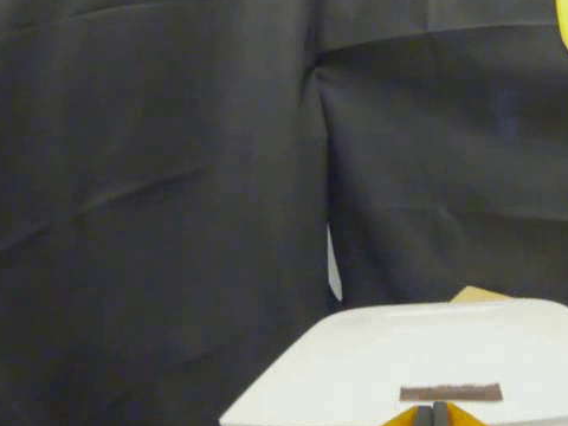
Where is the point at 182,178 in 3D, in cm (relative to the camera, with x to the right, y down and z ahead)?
(-20.9, -8.0, 74.7)

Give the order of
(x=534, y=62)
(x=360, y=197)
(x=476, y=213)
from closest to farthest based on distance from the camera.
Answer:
(x=534, y=62), (x=476, y=213), (x=360, y=197)

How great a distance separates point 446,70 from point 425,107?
3.93 inches

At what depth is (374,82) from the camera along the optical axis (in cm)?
79.2

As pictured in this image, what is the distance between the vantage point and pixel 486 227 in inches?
26.60

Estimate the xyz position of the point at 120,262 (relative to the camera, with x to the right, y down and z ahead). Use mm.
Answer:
(-328, 93, 687)

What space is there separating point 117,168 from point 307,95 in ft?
1.554

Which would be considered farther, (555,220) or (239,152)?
(239,152)

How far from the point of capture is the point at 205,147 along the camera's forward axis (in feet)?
2.511

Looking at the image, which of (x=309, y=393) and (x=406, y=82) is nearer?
(x=309, y=393)

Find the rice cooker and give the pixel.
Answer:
[452,382]

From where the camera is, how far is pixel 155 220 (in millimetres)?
724

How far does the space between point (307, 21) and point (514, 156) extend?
61.8 cm

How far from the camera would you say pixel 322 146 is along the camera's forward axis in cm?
91.5

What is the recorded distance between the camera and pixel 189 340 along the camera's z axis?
775 mm

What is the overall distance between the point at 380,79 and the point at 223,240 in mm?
518

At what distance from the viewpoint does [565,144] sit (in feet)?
1.675

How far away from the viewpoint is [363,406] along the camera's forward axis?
6.22 inches
